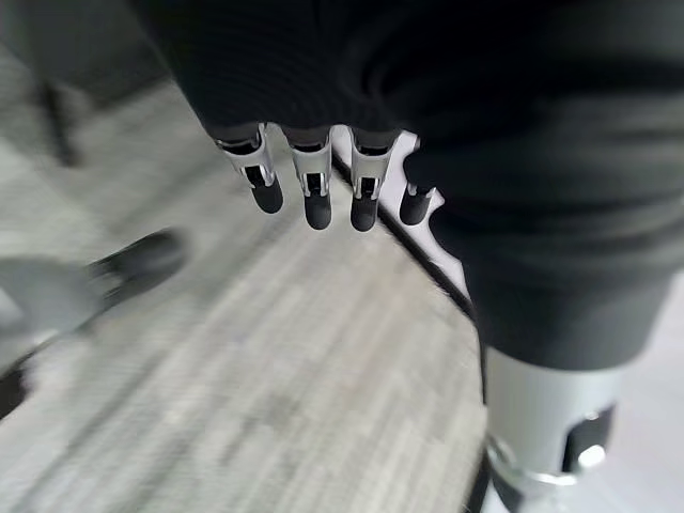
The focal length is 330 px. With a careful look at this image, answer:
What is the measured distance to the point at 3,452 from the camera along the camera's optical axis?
15.62 inches

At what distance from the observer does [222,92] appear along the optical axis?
0.08m

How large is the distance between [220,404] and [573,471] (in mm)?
554

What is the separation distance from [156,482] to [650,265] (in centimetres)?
61.1

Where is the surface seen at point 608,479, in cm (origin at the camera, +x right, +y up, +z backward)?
(54.0, -42.7, -69.6)

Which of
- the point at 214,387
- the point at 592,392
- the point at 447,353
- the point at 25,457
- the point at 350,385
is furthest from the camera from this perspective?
the point at 447,353

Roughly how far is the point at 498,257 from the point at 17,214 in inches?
23.79

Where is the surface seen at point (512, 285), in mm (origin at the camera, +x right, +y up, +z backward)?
(33, -2, -68)

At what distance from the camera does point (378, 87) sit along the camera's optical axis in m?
0.06

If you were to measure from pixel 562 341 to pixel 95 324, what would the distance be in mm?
569

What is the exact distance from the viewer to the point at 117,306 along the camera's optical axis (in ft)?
1.61

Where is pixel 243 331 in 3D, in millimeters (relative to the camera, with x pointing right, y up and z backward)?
(-185, -101, -588)

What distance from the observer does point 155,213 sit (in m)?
0.54

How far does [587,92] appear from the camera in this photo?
0.04 metres

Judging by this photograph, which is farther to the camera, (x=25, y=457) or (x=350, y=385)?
(x=350, y=385)

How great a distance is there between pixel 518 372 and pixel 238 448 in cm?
58.0

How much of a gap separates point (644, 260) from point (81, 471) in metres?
0.61

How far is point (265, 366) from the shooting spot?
1.967 feet

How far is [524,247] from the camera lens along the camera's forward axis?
2.40 inches

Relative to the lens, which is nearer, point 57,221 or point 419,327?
point 57,221

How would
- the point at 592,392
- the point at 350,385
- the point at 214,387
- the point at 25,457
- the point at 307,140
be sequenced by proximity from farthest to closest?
the point at 350,385 > the point at 214,387 > the point at 25,457 > the point at 307,140 > the point at 592,392

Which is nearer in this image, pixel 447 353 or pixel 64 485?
pixel 64 485

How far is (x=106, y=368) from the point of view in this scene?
472 millimetres
